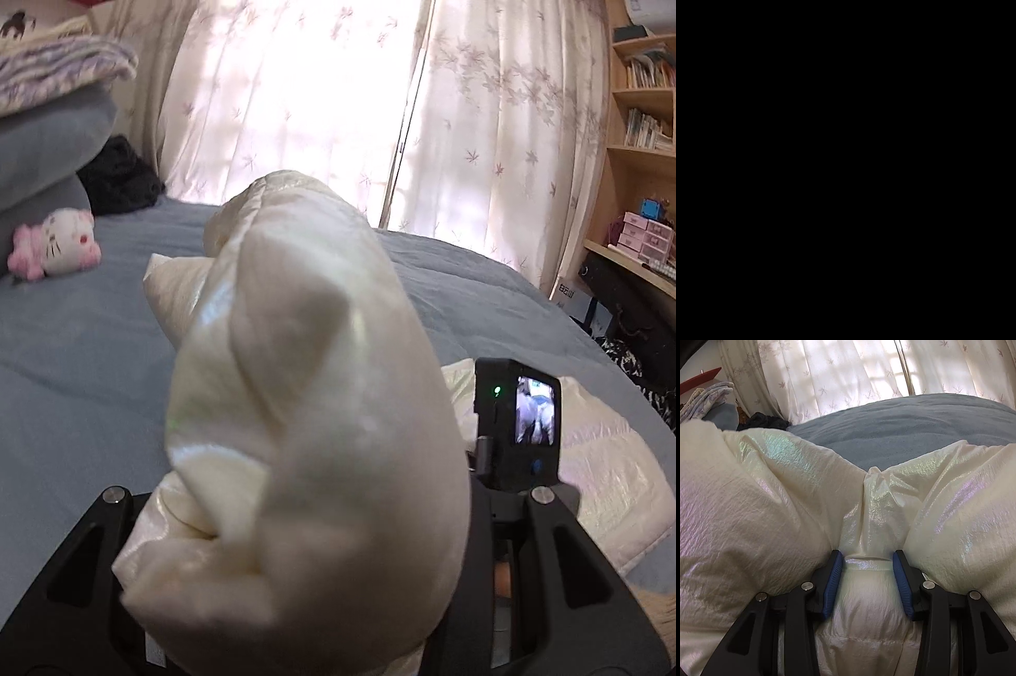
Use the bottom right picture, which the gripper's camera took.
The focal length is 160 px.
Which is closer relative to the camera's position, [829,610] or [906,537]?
[829,610]

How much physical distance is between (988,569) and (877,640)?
70 mm

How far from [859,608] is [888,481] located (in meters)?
0.10

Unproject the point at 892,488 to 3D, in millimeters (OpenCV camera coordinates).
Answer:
(35, -16, 124)

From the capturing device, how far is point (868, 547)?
112 mm

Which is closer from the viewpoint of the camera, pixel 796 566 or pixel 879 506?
pixel 796 566

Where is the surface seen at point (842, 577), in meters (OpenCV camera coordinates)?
(-0.005, 0.046, 0.099)

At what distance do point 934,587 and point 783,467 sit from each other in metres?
0.12

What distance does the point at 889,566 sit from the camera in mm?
102

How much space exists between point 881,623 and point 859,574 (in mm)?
38

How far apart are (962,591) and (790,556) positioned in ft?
0.33

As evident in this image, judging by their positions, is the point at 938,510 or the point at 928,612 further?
the point at 938,510

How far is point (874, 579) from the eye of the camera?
0.309 ft

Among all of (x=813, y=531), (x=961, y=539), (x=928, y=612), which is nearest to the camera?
(x=928, y=612)

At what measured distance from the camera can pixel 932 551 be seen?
85 mm

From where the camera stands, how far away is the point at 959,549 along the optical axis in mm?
71

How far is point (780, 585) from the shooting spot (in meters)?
0.08

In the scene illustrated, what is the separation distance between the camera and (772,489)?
9.4cm

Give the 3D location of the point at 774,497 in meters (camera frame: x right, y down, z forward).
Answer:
(-0.046, -0.006, 0.091)

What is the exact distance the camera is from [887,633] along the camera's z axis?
2.50 inches

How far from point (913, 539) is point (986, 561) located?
5.3 centimetres

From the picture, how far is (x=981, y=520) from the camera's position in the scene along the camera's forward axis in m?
0.07

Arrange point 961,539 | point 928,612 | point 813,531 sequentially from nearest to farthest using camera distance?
1. point 928,612
2. point 961,539
3. point 813,531
